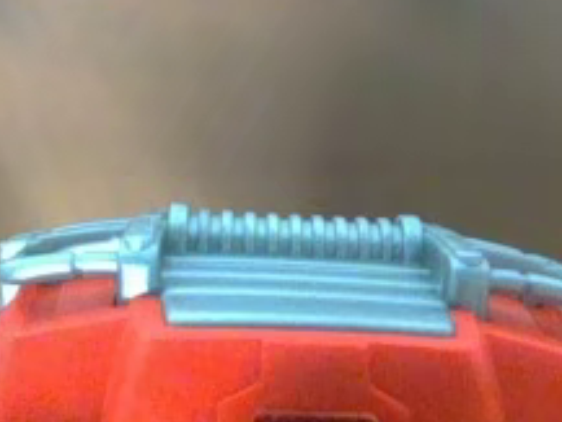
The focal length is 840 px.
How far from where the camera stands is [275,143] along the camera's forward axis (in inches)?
9.58

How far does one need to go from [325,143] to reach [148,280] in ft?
0.557

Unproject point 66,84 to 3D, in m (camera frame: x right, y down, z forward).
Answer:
(-0.062, -0.036, 0.245)

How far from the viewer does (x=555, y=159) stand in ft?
0.807

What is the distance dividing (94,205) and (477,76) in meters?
0.116

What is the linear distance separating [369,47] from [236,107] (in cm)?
4.2

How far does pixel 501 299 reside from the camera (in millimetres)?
83

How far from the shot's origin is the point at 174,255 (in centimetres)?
8.3

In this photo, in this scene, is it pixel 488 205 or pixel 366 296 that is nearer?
pixel 366 296

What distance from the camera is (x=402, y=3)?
0.254 m

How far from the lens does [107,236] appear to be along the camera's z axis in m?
0.083

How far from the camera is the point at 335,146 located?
9.60 inches

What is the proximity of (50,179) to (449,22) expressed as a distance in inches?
4.88

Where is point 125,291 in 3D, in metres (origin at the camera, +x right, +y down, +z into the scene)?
(-0.014, 0.008, 0.078)

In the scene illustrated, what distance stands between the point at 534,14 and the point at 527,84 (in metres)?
0.022

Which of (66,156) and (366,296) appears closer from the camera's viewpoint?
(366,296)

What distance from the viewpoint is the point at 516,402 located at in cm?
7.5

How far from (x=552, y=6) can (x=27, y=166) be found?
0.524 feet

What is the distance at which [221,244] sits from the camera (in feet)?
0.275

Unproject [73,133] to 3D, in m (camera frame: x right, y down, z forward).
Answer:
(-0.059, -0.021, 0.242)

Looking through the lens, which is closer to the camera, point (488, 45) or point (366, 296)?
point (366, 296)
